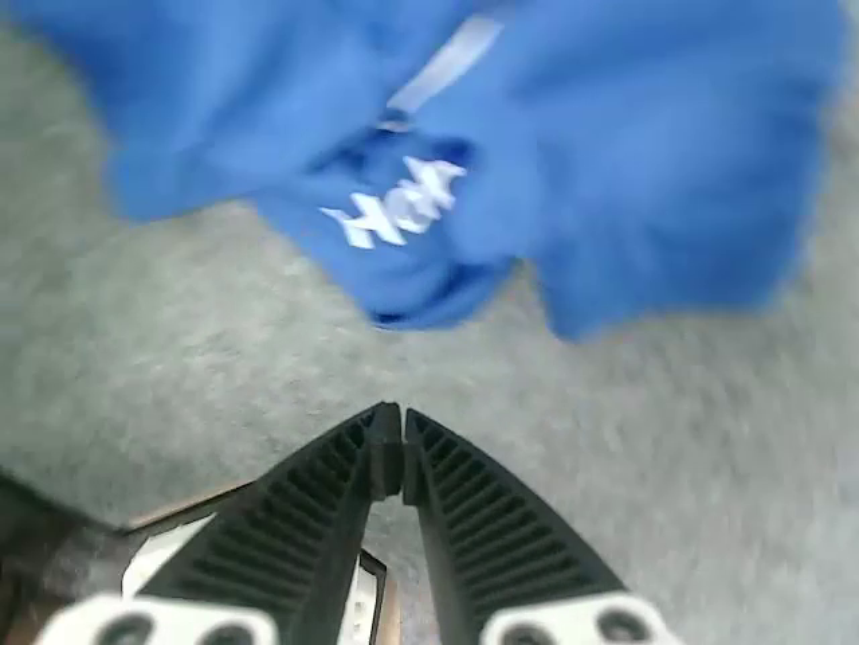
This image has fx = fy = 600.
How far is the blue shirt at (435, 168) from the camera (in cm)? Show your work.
Actual span ≈ 24.5 cm
Edge pixels: (110, 168), (819, 168)
Span in pixels = 819 − 110 = 709 px
Distance from the camera = focal length × actual span / span in pixels = 600 × 24.5 / 709 = 20.7 cm
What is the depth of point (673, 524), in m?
0.264
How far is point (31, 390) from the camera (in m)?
0.233
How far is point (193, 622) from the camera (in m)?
0.070
